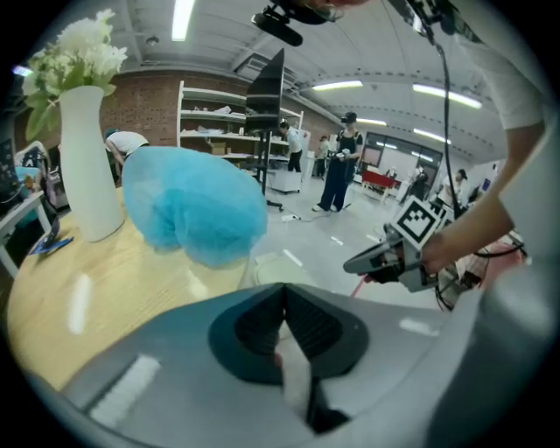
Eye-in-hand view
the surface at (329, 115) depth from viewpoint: 4.2 metres
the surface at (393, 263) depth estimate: 0.2 metres
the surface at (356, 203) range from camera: 2.8 metres
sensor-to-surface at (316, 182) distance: 4.1 metres
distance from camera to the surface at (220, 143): 2.3 metres
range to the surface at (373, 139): 4.9 metres
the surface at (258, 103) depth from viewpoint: 1.2 metres
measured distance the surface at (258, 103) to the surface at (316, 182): 3.2 metres
